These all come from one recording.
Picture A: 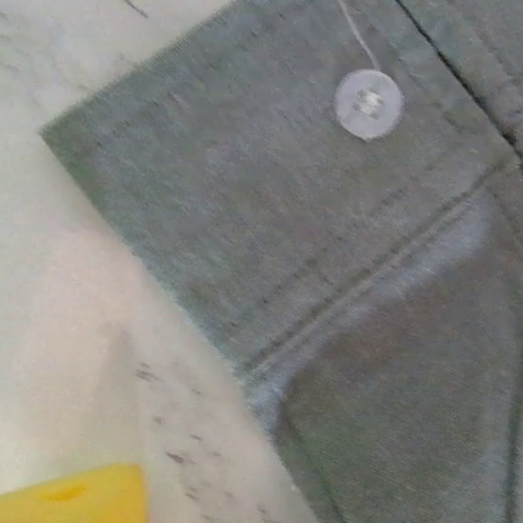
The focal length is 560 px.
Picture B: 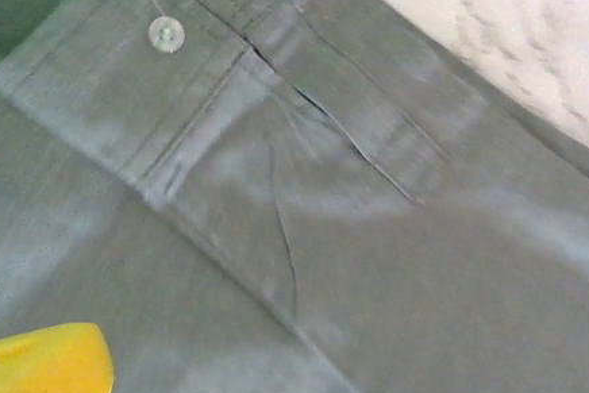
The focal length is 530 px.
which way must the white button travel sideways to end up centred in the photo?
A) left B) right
B) right
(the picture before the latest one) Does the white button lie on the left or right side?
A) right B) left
A) right
